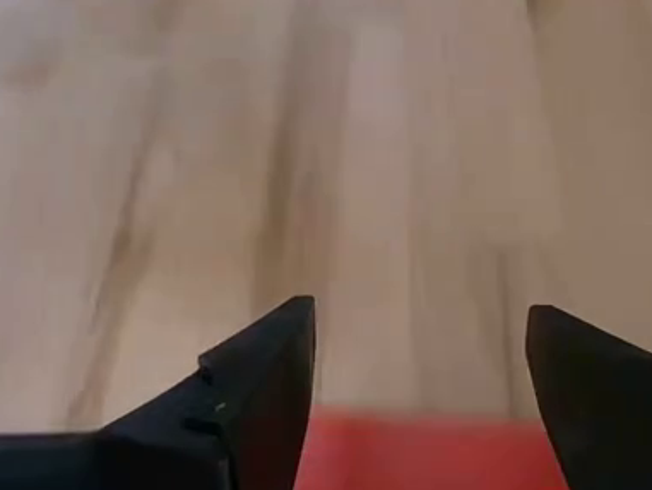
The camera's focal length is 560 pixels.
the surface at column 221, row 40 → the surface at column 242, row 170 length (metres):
0.073
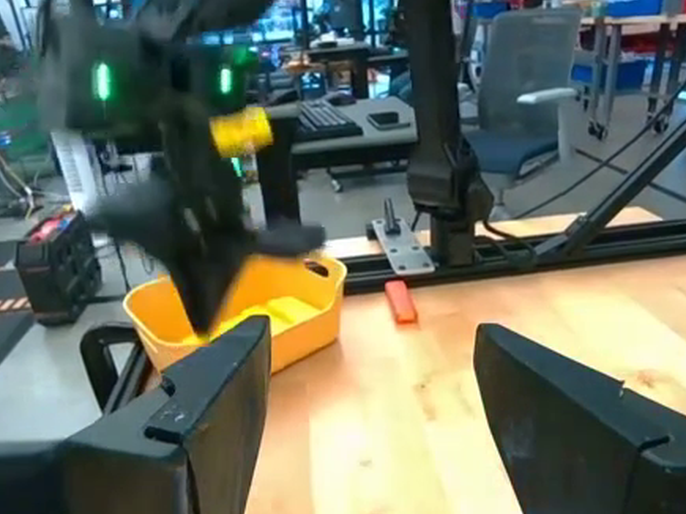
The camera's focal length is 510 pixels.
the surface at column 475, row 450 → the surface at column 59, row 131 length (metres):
0.364
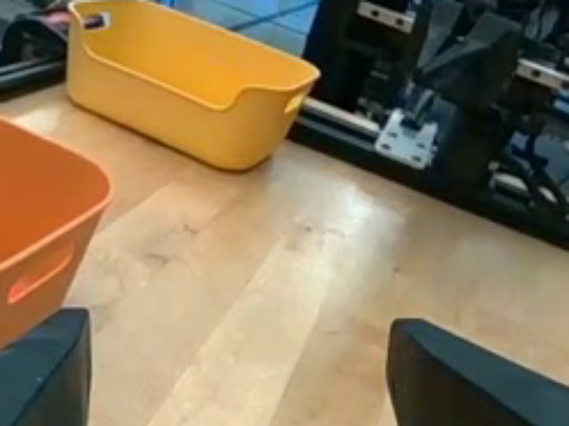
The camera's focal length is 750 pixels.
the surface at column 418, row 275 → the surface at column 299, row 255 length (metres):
0.093
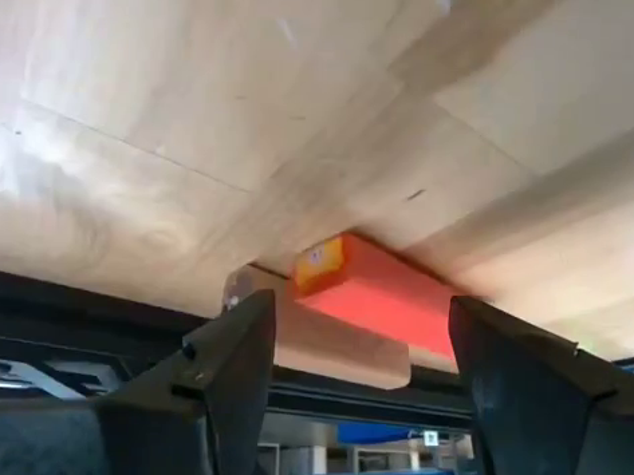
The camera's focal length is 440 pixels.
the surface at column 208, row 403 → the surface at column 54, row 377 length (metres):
0.099
